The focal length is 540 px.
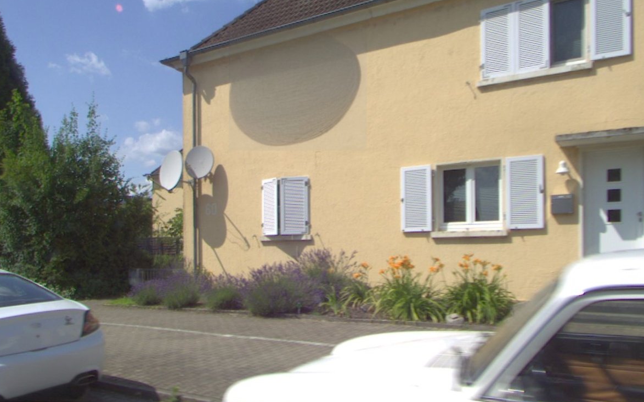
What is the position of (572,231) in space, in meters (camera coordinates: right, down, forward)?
(4.52, 0.55, 9.91)

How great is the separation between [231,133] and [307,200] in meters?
2.95

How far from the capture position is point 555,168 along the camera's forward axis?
33.3 ft

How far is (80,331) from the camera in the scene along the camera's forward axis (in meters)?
4.71

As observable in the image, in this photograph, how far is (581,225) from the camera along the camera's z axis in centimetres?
986

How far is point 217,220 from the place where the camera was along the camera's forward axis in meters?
14.2

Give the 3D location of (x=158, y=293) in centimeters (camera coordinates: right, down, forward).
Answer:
(-357, 193, 1146)

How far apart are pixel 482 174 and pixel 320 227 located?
3.77 metres

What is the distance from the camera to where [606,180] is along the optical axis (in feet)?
32.5

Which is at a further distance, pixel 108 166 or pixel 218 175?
pixel 108 166

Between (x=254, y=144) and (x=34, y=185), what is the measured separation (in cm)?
651

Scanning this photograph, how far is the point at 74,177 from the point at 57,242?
1.87 m

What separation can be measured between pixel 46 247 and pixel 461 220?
10.8 metres

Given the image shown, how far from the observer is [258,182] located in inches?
536

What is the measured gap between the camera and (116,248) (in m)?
15.3

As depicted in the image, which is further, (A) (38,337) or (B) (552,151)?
(B) (552,151)

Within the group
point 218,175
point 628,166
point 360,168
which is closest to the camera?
point 628,166

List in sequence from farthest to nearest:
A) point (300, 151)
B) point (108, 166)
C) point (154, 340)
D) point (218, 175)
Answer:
point (108, 166) > point (218, 175) > point (300, 151) > point (154, 340)

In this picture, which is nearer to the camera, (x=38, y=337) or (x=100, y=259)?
(x=38, y=337)

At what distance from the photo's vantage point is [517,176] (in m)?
10.4

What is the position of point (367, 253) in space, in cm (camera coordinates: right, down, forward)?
(100, 114, 1193)

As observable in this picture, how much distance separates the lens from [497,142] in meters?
10.7

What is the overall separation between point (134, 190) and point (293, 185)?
5.32m
